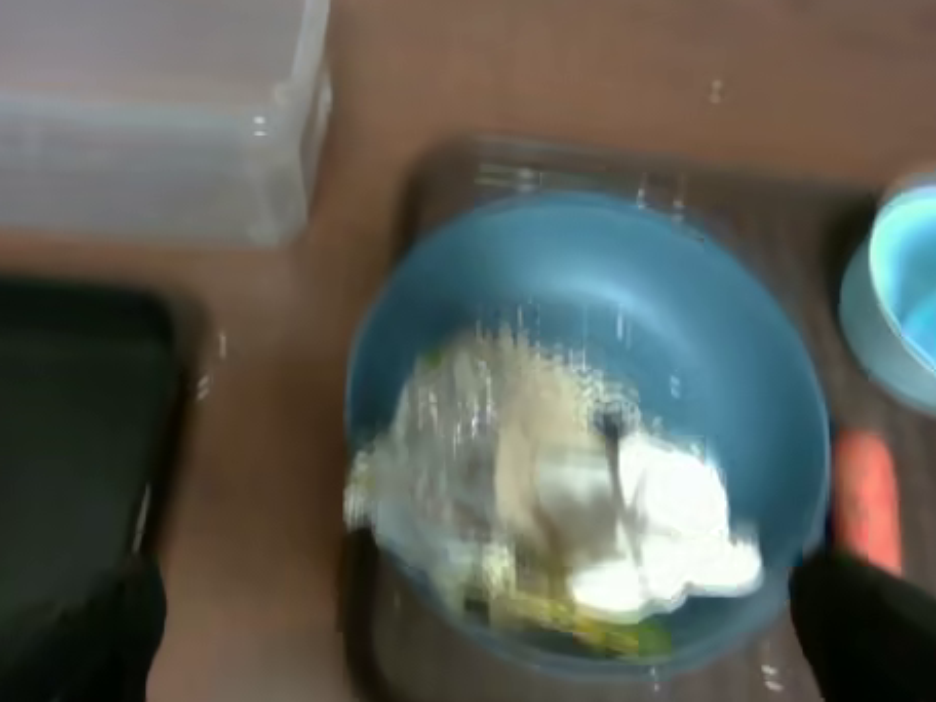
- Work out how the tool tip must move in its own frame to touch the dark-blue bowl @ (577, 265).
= right 0.050 m, then down 0.040 m, then forward 0.249 m
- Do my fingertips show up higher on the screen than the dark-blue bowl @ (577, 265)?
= no
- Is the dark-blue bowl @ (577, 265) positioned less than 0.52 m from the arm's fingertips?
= yes
